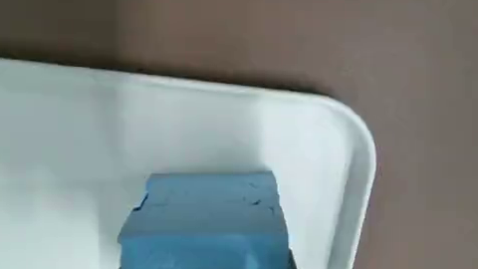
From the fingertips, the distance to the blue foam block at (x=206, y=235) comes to 35 mm.
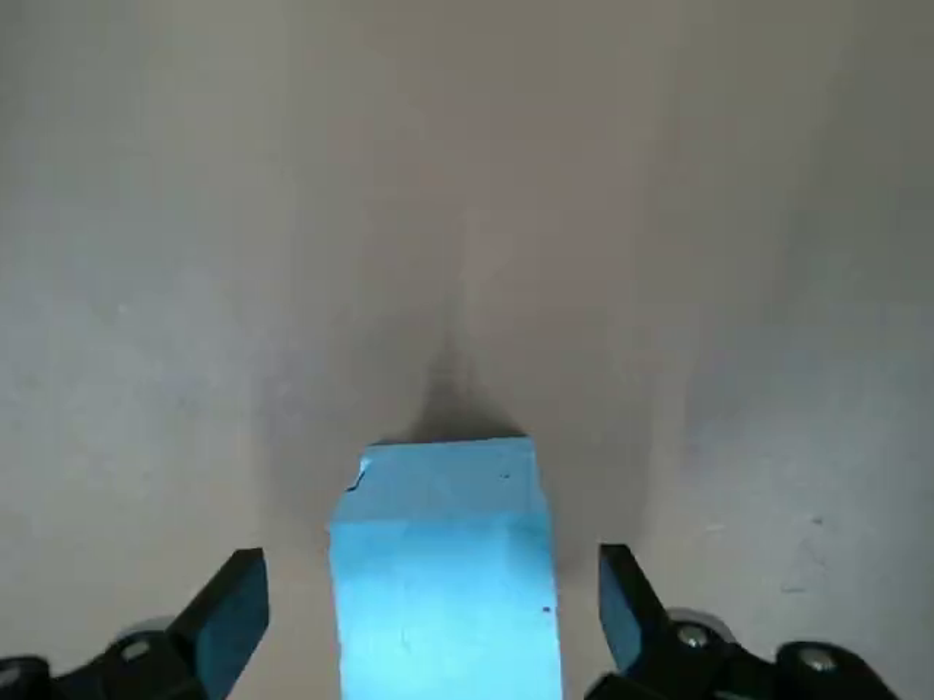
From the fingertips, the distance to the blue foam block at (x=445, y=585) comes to 12 mm.
